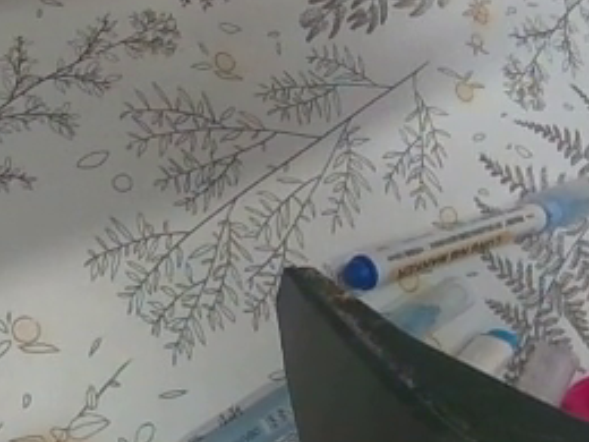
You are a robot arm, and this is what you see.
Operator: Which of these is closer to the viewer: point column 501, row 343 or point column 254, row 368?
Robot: Point column 254, row 368 is closer.
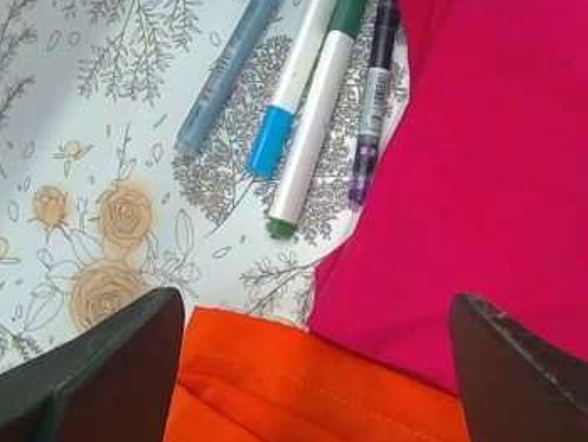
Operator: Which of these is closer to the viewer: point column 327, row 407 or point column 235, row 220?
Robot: Point column 327, row 407 is closer.
